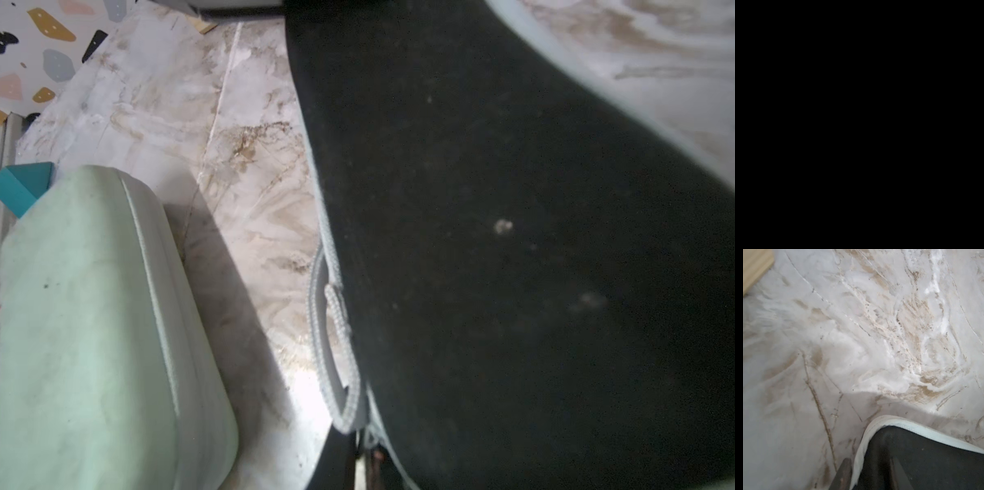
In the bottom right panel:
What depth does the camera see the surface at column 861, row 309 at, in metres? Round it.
about 0.14 metres
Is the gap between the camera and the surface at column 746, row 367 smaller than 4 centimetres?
no
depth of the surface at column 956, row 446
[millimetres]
about 145 millimetres
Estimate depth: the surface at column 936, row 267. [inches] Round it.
about 7 inches
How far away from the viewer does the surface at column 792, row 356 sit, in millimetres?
about 112 millimetres
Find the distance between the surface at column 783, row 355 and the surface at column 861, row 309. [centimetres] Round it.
about 7 centimetres
